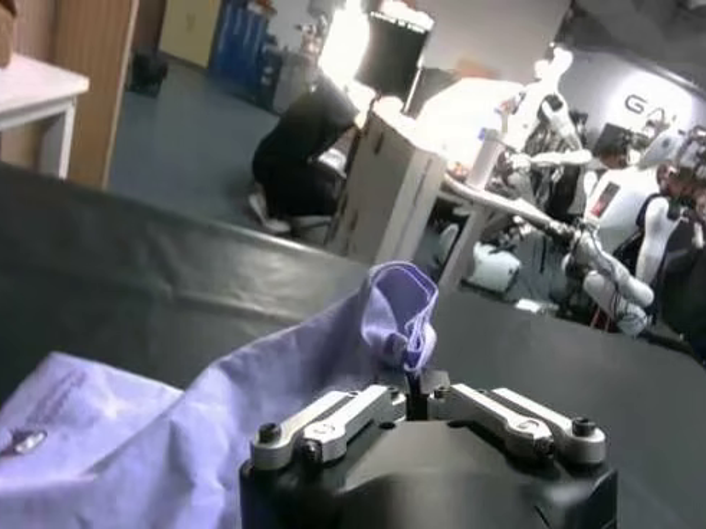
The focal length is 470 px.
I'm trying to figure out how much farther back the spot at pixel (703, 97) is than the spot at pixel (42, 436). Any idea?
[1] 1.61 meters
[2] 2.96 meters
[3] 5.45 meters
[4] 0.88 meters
3
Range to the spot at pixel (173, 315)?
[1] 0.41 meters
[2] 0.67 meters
1
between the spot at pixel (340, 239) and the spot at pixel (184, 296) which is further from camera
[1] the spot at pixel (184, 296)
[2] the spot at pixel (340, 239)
2
